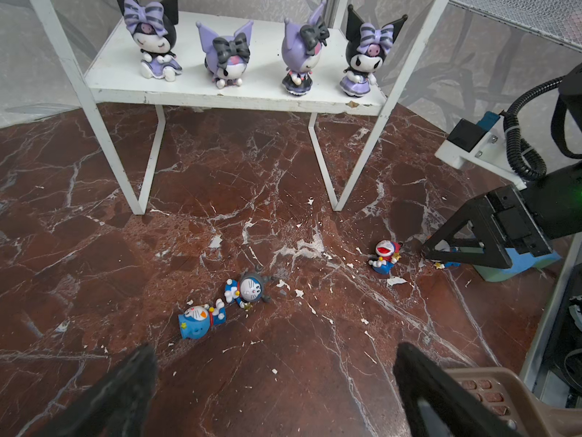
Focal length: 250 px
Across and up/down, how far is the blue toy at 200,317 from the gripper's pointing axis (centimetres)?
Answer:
7.2 left and 10.4 down
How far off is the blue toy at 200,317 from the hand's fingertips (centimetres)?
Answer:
17.1
